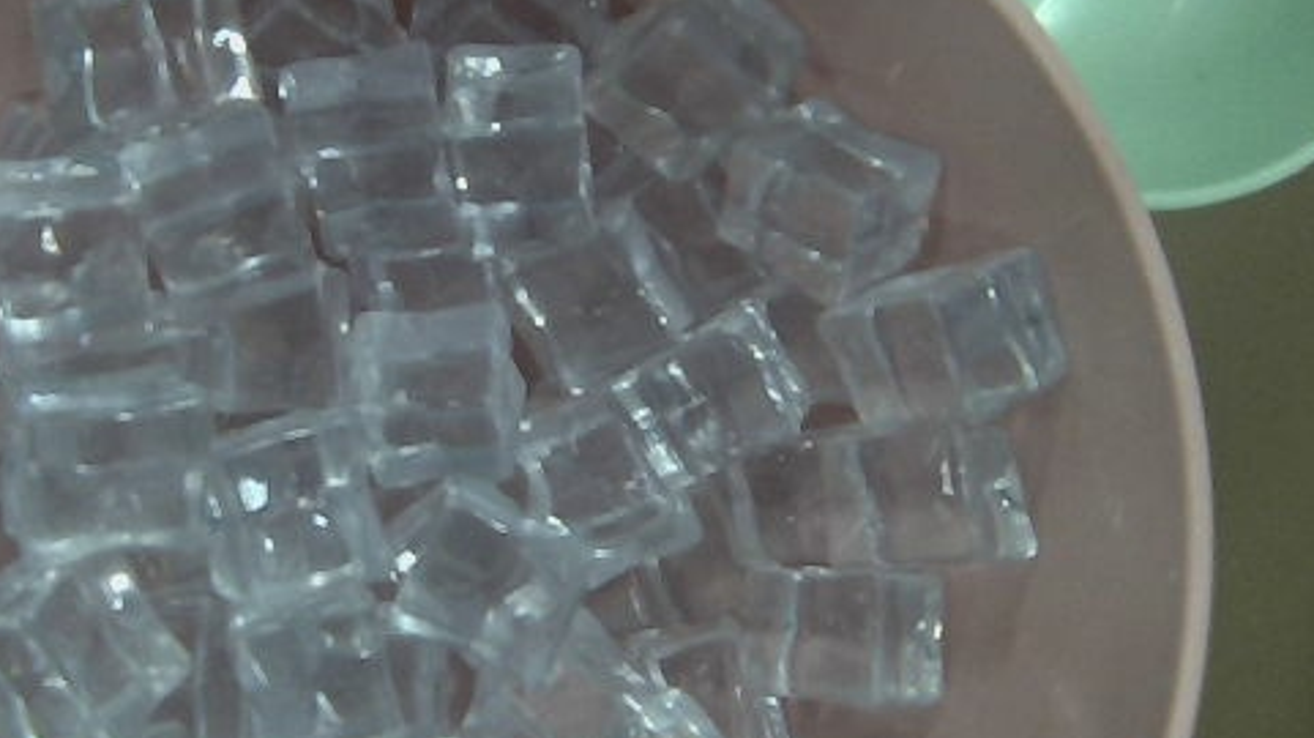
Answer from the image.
lens-to-ice @ (952, 340) distance = 0.177 metres
width of the ice @ (952, 340) in scene = 0.021 metres
physical length of the ice @ (952, 340) = 0.030 metres
